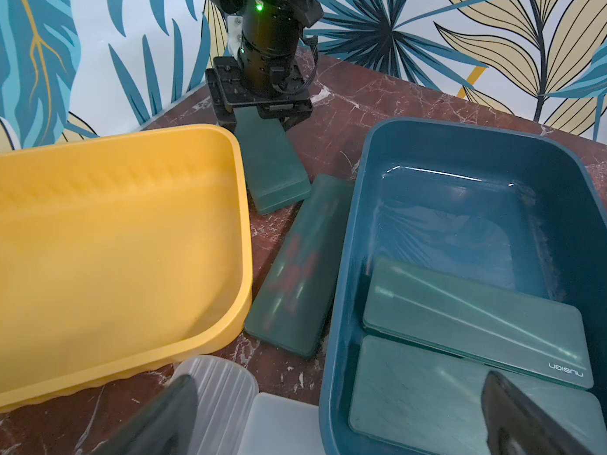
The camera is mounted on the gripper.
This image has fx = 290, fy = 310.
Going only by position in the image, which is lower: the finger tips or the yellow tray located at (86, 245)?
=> The finger tips.
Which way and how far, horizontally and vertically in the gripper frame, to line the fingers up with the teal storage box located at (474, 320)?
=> 12.7 cm to the right, then 11.5 cm down.
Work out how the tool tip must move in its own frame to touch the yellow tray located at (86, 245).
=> 28.6 cm to the left, then 8.9 cm down, then 22.2 cm forward.
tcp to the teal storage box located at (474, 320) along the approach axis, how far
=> About 14.0 cm.
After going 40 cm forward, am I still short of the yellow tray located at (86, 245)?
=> No.
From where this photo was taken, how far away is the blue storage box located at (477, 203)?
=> About 38.7 cm.
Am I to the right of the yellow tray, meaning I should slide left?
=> Yes.
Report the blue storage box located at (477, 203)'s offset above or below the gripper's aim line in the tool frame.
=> 7.1 cm down.
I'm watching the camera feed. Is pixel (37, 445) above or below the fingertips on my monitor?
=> Below.
